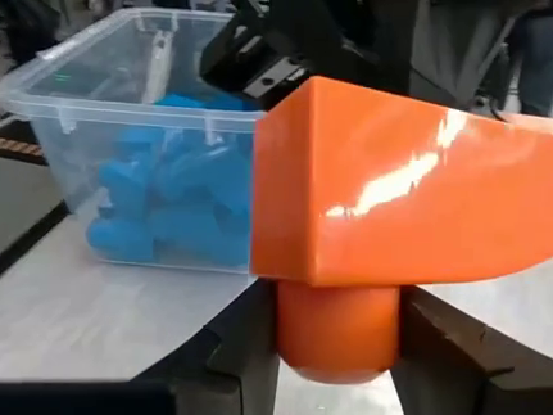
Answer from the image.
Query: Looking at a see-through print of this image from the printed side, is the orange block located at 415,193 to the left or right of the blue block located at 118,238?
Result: Right.
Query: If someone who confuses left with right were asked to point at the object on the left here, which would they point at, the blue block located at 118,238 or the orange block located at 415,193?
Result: The orange block.
